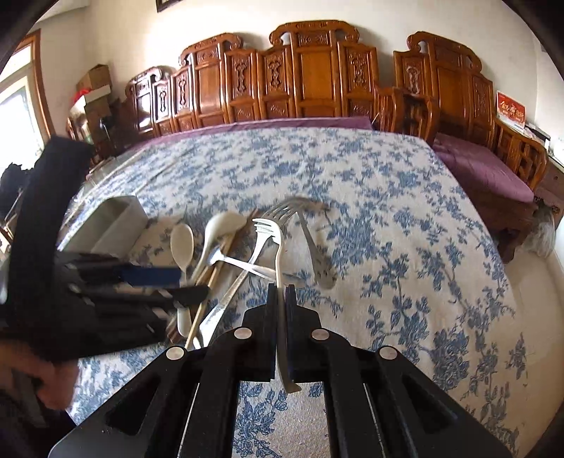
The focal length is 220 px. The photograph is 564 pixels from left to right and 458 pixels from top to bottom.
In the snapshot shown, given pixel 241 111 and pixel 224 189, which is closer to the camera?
pixel 224 189

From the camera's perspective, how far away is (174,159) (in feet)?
1.78

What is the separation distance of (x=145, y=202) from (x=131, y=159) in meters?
0.50

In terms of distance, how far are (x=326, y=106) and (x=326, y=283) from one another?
1.15m

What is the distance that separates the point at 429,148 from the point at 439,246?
1.270 ft

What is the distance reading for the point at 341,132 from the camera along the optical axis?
0.53 meters

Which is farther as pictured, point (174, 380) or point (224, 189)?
point (224, 189)

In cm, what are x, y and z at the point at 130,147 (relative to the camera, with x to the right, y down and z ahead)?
(-129.4, -78.2, 142.0)

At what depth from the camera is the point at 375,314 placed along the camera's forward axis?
176 millimetres

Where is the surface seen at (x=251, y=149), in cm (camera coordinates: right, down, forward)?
(-7.2, -21.2, 49.1)

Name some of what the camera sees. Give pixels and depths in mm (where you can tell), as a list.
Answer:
- white plastic fork [275, 239]
- larger metal spoon [317, 253]: 237 mm

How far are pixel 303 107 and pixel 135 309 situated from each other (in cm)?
126.8

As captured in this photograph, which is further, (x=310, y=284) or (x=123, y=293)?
(x=310, y=284)

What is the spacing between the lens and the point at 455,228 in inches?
9.22

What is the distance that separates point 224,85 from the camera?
110.3 cm

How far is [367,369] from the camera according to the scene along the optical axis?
0.06 m

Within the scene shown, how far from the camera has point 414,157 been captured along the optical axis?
0.40 m

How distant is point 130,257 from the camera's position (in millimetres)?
269
